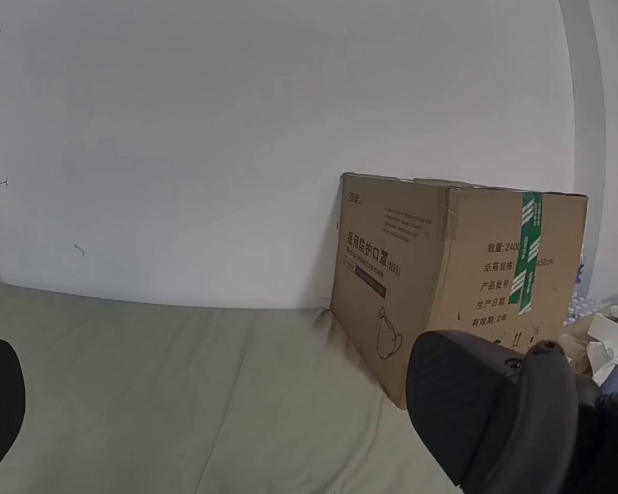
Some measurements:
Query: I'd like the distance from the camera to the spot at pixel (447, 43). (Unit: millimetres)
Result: 1218
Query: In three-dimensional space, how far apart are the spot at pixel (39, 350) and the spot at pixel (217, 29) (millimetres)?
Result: 1146
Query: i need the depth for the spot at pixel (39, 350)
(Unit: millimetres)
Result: 672
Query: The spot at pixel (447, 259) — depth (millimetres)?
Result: 678
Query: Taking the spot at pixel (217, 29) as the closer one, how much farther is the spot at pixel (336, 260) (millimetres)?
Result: 307
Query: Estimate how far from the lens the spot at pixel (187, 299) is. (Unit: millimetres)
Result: 1179
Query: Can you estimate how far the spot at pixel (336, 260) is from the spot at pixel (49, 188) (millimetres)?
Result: 1074
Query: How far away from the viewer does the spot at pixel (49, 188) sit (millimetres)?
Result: 949
